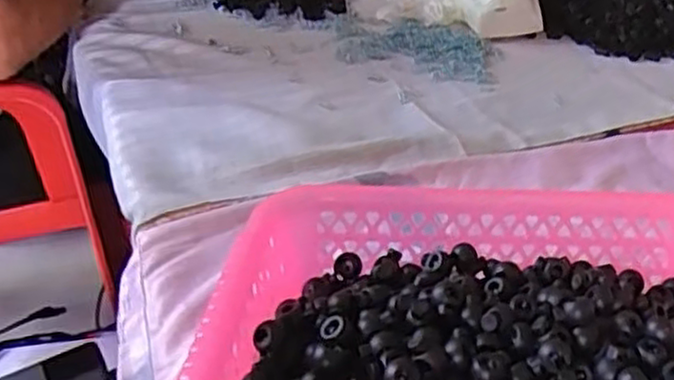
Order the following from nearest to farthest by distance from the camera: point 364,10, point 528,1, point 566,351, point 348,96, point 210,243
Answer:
point 566,351, point 210,243, point 348,96, point 528,1, point 364,10

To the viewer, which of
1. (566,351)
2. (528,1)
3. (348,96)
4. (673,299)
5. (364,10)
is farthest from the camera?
(364,10)

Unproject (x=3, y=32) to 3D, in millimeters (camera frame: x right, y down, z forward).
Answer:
(-331, -161, 768)

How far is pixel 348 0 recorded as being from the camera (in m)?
0.98

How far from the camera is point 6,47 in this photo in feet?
2.55

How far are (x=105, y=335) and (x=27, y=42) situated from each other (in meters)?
0.37

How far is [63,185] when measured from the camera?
913mm

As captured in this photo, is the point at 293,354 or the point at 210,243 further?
the point at 210,243

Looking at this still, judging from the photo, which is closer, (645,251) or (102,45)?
(645,251)

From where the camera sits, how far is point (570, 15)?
0.89 metres

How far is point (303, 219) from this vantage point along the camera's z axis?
1.517 feet

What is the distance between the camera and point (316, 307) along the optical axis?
0.41 metres

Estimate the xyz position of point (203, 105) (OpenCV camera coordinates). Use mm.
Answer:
(-126, -83, 713)

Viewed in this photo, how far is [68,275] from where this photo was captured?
1328 mm

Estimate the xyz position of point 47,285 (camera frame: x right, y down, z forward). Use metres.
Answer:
(-0.478, 0.157, 1.306)

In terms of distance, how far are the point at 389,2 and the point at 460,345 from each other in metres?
0.62

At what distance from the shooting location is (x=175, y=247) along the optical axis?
540 mm

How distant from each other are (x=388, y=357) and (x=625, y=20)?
65.3 cm

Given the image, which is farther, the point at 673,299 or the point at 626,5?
the point at 626,5

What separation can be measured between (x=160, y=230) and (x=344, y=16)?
462 millimetres

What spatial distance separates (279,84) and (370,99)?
0.10 metres

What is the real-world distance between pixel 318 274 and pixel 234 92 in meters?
0.33

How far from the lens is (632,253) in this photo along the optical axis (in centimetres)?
45.1
